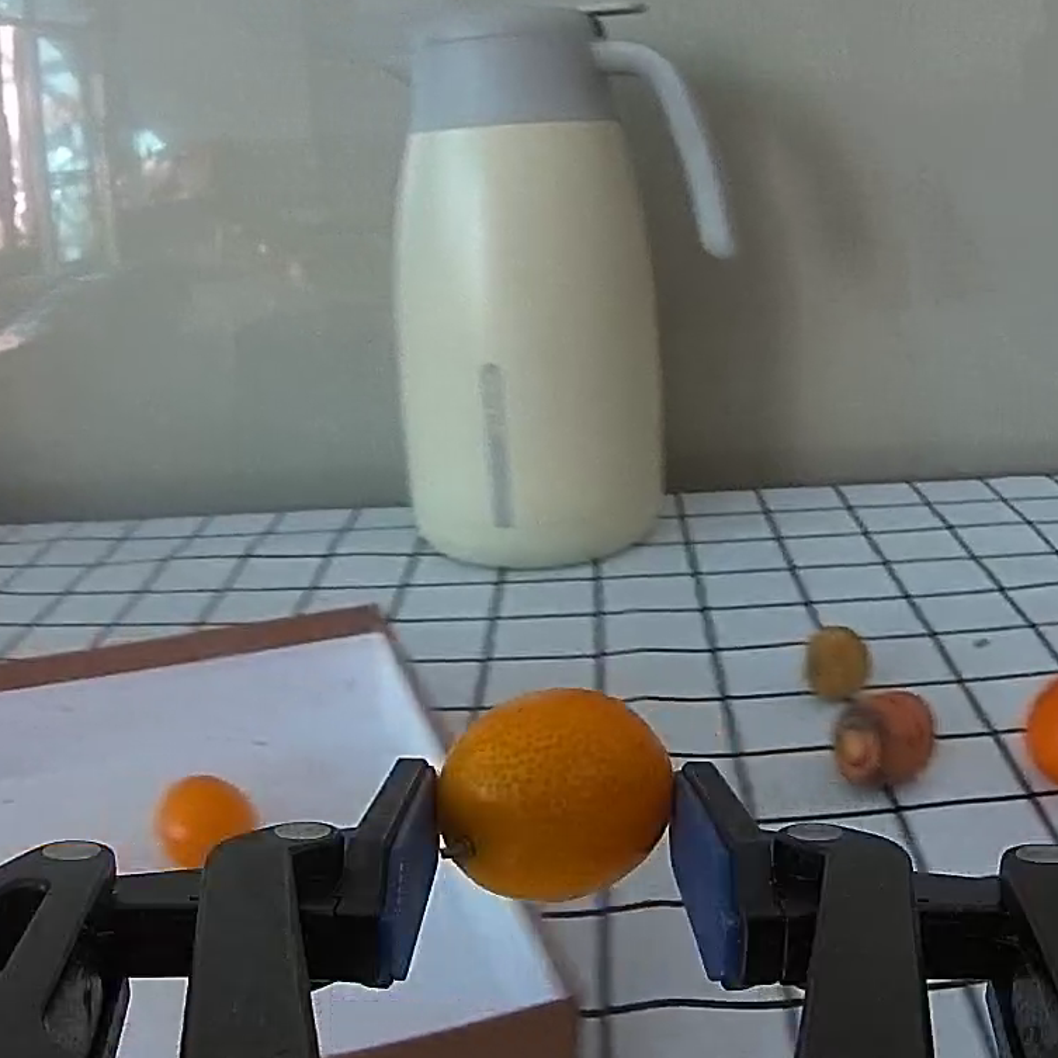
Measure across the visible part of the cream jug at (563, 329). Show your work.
Actual span ≈ 27.9 cm
Edge pixels: (563, 6), (563, 566)
Span in pixels = 566 - 6 = 560 px
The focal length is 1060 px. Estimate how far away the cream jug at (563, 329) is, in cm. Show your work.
Distance = focal length * actual span / span in pixels = 1060 * 27.9 / 560 = 52.8 cm
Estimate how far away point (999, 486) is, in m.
0.610
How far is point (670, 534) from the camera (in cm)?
57.3
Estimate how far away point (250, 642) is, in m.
0.378
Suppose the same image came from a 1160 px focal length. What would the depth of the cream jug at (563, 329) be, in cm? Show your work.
Distance = focal length * actual span / span in pixels = 1160 * 27.9 / 560 = 57.8 cm
